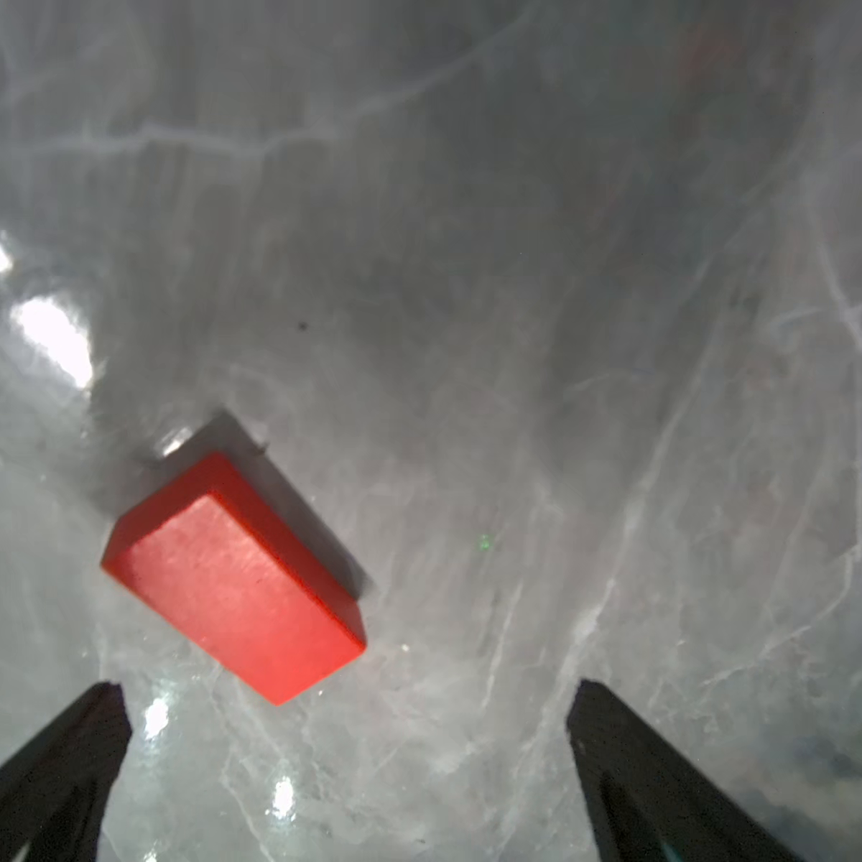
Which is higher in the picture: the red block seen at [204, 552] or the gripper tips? the red block seen at [204, 552]
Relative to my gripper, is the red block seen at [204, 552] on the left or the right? left
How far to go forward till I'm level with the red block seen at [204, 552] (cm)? 1.7 cm
